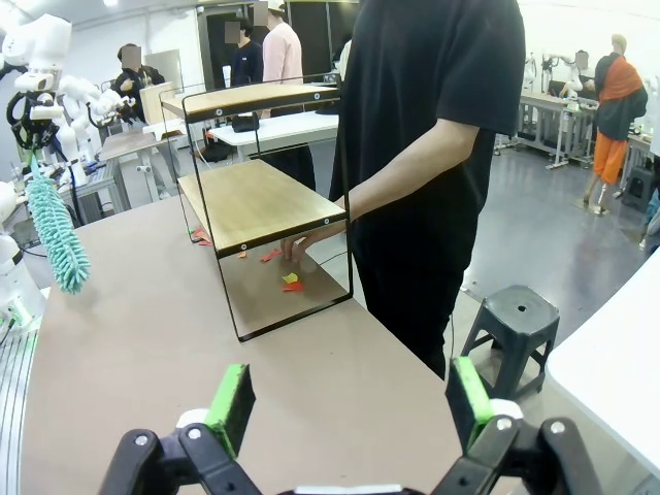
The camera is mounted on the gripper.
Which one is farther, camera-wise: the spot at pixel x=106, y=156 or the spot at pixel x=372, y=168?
I think the spot at pixel x=106, y=156.

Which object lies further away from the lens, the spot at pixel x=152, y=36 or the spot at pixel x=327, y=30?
Farther: the spot at pixel x=327, y=30

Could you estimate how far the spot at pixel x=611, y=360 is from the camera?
It's 44 cm away.

